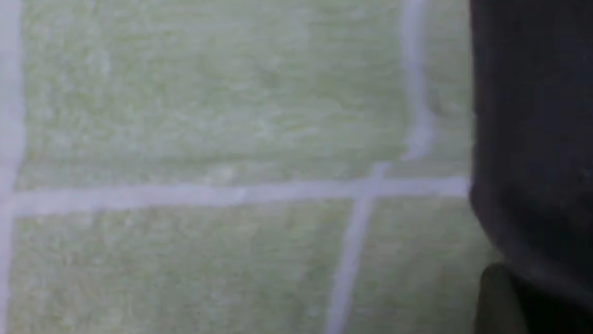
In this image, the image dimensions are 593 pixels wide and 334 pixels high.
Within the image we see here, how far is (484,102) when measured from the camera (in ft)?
0.423

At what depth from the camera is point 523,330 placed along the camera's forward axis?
10.5cm

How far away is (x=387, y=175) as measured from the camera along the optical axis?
0.132m

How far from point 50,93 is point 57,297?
3.1cm

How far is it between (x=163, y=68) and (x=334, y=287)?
0.046m

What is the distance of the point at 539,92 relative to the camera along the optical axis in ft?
0.420

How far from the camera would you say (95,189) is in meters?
0.118

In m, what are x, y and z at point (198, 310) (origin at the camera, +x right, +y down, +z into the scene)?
(-0.014, 0.021, 0.134)

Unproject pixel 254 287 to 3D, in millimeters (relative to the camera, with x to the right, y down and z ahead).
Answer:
(-6, 17, 135)

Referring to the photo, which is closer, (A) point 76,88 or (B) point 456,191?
(A) point 76,88

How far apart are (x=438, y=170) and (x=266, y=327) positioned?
0.034 metres

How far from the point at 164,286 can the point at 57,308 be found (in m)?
0.015

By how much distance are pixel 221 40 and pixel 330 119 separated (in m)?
0.020

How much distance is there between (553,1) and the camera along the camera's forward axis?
124mm

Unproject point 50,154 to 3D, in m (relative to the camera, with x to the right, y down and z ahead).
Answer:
(-0.031, -0.002, 0.113)

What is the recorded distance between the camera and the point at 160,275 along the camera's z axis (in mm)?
128

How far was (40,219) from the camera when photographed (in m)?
0.118

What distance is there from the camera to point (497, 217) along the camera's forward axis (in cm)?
13.4
